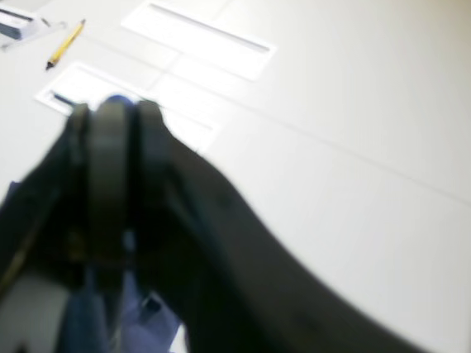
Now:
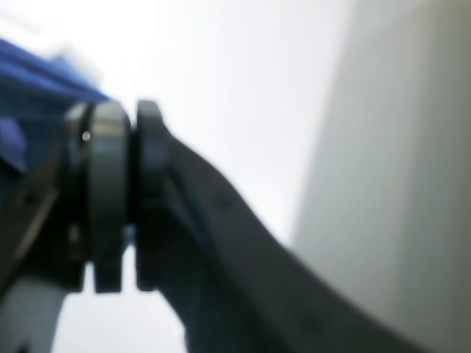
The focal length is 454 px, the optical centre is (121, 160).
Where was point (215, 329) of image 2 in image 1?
on the gripper
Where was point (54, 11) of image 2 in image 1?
[192, 146]
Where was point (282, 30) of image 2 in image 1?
[422, 161]
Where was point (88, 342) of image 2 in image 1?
out of view
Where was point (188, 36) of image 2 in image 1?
[323, 168]
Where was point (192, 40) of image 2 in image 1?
[328, 173]
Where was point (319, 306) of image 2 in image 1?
on the gripper
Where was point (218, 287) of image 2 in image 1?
on the gripper
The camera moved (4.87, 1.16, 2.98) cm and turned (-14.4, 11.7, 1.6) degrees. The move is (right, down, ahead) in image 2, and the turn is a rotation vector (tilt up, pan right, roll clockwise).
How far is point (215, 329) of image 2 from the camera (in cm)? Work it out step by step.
Same point in image 1: it moves with the camera, so can't triangulate
Estimated depth ≈ 7.2 cm
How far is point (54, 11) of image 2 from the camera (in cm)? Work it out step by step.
Same point in image 1: (192, 146)
Lens distortion: small
With the camera's turn undone = (192, 146) rotated by (14.4, -11.7, -1.6) degrees = (97, 28)
Parallax in x = 97 − 54 = 43 px
Pixels from centre = 97 − 121 = -24 px
Depth = (focal length × move right − pixels from centre × move ahead) / parallax = (454 × 4.87 − (-24) × 2.98) / 43 = (2210.98 − (-71.52)) / 43 = 2282.5 / 43 = 53.1 cm
